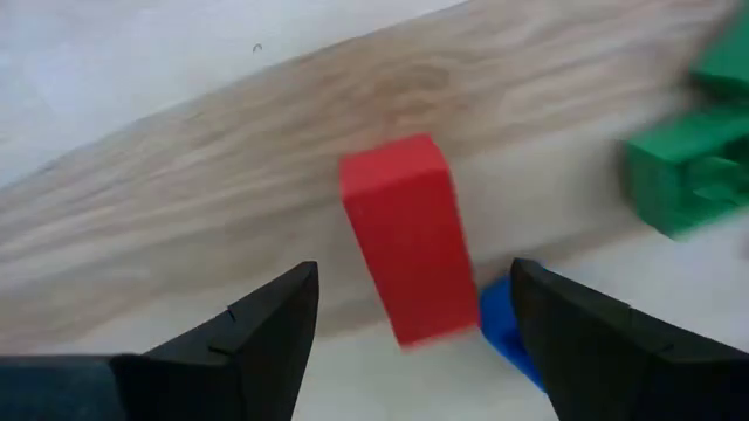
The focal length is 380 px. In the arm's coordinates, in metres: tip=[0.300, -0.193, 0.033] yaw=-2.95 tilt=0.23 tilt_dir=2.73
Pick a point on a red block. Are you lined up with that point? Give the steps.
Red block: pixel (409, 239)
Going straight down, the gripper lands at: (412, 279)
Gap right in the picture: about -0.001 m
Gap up in the picture: about 0.014 m
Picture right, in the arm's axes = (cos(yaw), sin(yaw)) = (cos(-2.95), sin(-2.95)) = (-0.982, -0.190)
Picture up, in the arm's axes = (-sin(yaw), cos(yaw)) = (0.190, -0.982)
Move = gap right * picture right + gap up * picture up = -0.001 * (-0.982, -0.190) + 0.014 * (0.190, -0.982) = (0.004, -0.014) m
New position = tip + move = (0.300, -0.193) + (0.004, -0.014) = (0.304, -0.207) m
Distance to move = sqrt(0.004^2 + (-0.014)^2) = 0.015 m
Lined up (within 0.02 m)? 0.015 < 0.02, so yes
